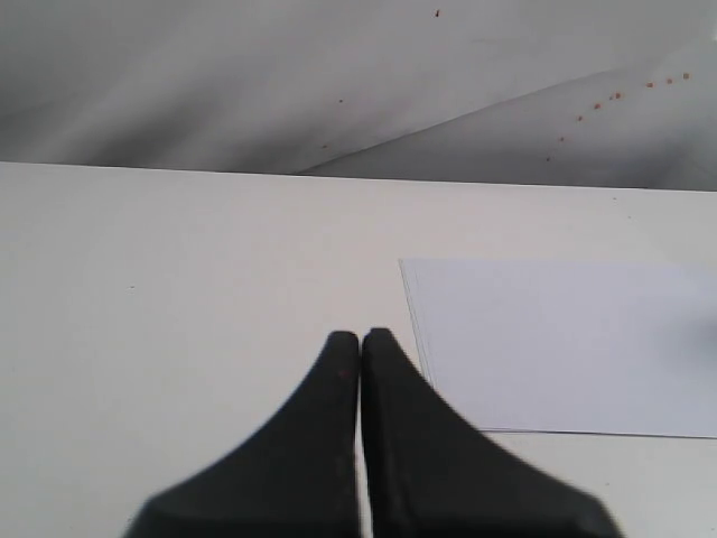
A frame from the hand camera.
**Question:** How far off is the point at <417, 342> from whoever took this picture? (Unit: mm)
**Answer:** 436 mm

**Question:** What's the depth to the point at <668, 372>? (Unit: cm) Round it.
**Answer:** 43 cm

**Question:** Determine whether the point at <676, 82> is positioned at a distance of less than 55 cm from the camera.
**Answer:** no

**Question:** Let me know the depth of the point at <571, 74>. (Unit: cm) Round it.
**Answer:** 77 cm

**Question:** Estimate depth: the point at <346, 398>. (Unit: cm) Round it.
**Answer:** 9 cm

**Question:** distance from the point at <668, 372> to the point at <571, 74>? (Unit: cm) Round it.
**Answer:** 48 cm

